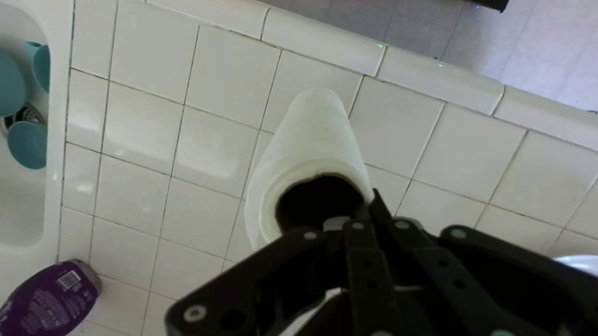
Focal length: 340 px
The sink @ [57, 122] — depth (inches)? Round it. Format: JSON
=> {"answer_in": 20}
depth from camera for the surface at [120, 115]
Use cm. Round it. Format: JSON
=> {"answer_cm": 50}
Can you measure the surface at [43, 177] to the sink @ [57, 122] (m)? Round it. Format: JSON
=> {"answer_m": 0.30}
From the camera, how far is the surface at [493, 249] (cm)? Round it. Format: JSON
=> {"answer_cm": 11}
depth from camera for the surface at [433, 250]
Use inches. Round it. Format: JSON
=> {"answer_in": 4}
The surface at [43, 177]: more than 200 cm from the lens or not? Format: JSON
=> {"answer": false}
